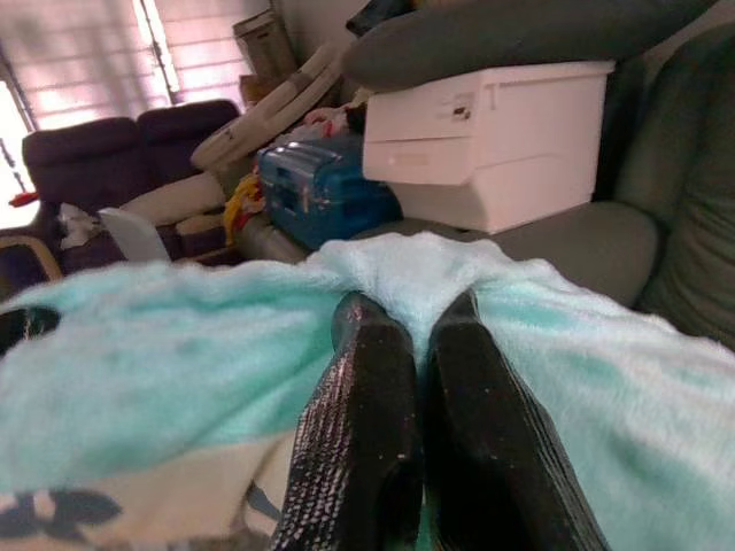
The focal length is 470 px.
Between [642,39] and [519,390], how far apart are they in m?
1.039

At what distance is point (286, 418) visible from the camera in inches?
4.33

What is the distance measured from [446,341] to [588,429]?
0.135 feet

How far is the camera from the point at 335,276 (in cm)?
10.8

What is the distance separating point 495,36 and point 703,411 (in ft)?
3.013

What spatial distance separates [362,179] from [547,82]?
1.434 ft

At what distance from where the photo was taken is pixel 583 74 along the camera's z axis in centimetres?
91.9

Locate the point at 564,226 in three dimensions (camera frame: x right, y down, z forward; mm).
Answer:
(388, -91, 932)

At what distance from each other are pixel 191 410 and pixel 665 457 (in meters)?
0.099

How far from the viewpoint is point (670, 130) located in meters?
0.939

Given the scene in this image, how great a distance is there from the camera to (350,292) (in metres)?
0.106

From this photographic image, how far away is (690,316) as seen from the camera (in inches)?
32.35

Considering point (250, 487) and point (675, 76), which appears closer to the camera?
point (250, 487)

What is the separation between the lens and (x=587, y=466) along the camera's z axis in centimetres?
8.8

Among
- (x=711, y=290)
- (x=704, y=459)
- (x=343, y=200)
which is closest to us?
(x=704, y=459)

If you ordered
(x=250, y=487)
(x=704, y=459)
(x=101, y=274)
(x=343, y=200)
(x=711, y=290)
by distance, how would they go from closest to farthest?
(x=704, y=459) → (x=250, y=487) → (x=101, y=274) → (x=711, y=290) → (x=343, y=200)

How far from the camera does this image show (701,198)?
844 millimetres

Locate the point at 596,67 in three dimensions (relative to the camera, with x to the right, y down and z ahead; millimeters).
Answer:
(452, -410, 931)

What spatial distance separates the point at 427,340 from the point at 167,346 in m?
0.078

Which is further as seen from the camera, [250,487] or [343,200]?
[343,200]

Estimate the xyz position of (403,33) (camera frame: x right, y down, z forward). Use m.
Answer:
(0.062, -0.442, 0.862)

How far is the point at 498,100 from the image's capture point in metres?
0.825
